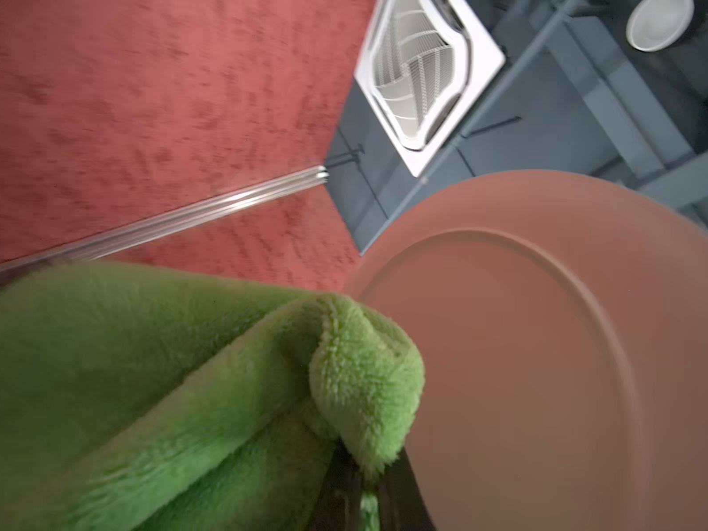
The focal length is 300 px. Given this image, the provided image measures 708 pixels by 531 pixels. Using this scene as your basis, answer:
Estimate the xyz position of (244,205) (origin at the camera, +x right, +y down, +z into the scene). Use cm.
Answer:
(-28.5, -14.7, 79.6)

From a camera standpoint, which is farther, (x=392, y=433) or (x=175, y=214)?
(x=175, y=214)

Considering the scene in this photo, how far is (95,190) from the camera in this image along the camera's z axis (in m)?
0.551

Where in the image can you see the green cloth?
(178, 391)

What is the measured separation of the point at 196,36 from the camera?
399mm

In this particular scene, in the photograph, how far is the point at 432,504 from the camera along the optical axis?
0.149 m

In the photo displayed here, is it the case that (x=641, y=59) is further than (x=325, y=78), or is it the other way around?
(x=641, y=59)

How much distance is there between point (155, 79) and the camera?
424mm

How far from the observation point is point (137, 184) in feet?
1.926

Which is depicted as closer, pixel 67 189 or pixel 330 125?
pixel 67 189

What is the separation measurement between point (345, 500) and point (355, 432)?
0.012 meters

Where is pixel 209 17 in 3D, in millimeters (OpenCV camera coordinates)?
(-183, -294, 385)

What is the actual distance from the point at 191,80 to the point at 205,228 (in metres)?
0.371

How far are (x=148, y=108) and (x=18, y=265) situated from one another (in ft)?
1.413

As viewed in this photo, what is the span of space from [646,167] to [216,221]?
1.866m

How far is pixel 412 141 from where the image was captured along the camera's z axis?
2107mm

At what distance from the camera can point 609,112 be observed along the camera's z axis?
1394 millimetres

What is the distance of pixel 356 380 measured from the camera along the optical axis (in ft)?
0.234
